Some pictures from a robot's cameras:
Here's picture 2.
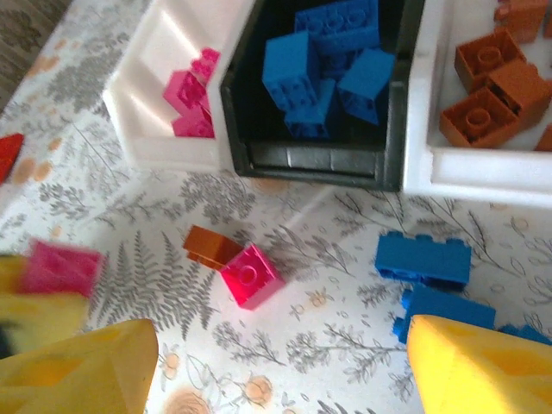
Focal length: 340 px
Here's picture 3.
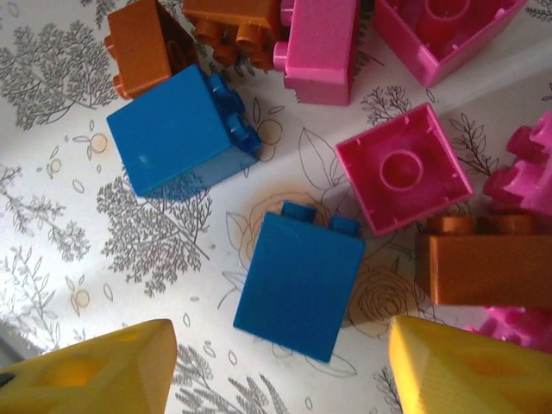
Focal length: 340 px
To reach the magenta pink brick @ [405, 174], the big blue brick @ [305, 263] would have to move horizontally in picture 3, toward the right.
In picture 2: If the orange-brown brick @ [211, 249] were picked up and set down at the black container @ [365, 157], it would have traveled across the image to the right.
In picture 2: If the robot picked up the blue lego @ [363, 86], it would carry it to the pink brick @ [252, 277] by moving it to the left in the frame.
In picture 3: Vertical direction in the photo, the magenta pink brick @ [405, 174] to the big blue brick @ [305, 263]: down.
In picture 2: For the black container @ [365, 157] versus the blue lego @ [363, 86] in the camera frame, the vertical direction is down.
